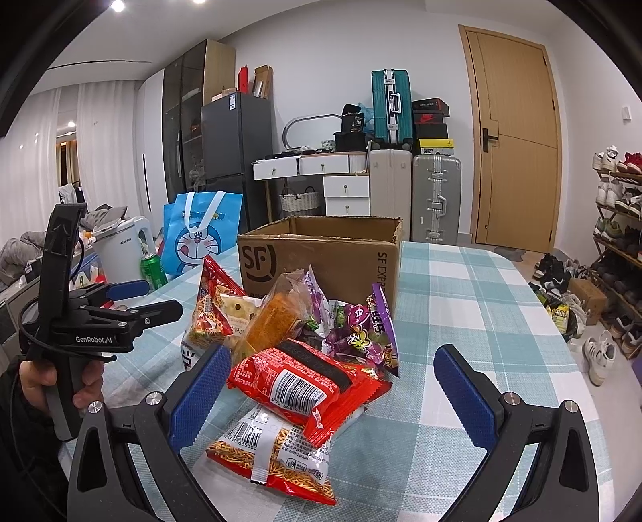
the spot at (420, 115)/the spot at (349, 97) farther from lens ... the spot at (349, 97)
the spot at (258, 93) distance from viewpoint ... 6.7 feet
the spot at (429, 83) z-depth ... 5.7 feet
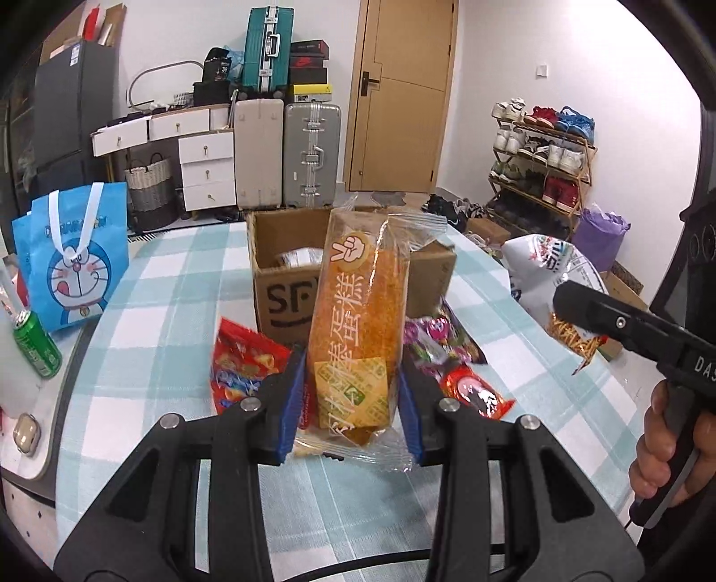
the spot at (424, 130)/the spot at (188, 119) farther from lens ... the spot at (424, 130)
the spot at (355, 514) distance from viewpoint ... 0.5 feet
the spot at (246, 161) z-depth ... 5.2 feet
